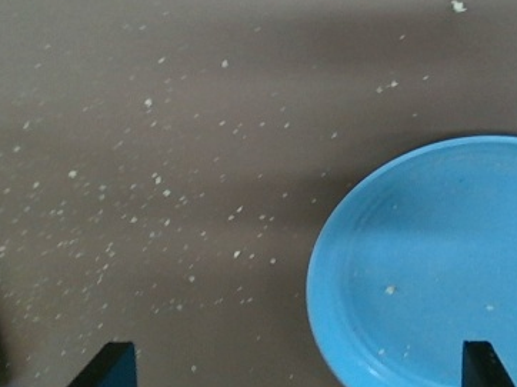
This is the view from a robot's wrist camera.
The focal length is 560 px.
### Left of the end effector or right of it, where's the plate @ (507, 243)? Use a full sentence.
With the gripper as reference, the plate @ (507, 243) sits to the right.

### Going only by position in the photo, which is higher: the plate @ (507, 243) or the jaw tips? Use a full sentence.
The plate @ (507, 243) is higher in the photo.

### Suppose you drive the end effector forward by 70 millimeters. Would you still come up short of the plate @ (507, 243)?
yes

